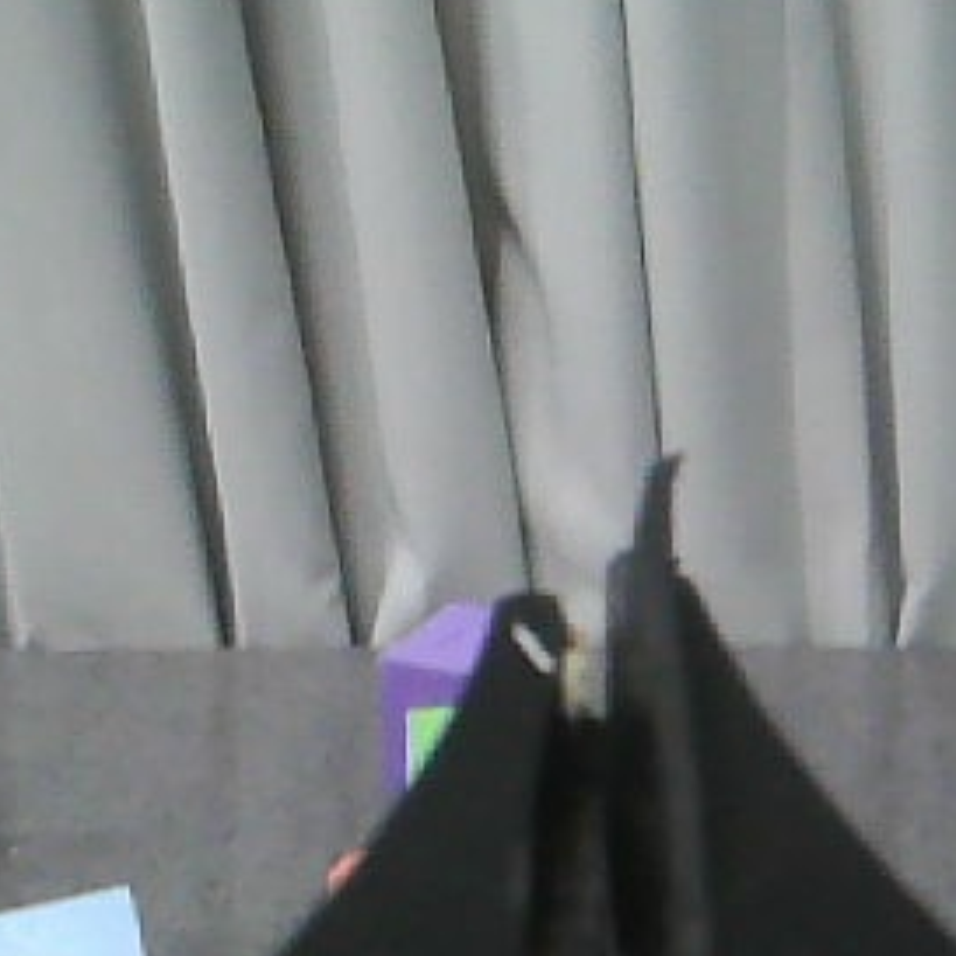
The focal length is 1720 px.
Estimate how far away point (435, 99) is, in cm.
78.8
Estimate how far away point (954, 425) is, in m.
0.799
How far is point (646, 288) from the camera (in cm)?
80.5
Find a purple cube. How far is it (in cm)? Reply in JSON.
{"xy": [425, 670], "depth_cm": 67.0}
